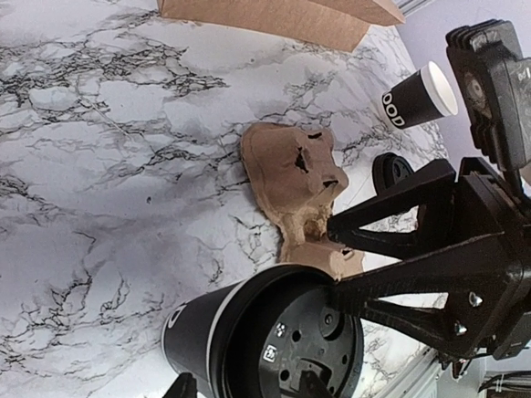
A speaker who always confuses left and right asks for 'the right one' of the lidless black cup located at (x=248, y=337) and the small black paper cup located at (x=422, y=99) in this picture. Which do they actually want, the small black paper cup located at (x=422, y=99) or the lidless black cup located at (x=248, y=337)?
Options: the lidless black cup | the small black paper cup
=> the lidless black cup
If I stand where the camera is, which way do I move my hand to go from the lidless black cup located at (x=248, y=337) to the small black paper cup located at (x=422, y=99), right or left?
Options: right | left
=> right
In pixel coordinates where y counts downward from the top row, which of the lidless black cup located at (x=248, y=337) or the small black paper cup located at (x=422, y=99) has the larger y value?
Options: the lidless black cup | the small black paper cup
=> the lidless black cup
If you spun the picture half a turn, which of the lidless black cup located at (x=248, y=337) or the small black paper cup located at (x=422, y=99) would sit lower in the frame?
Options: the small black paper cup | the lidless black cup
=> the small black paper cup
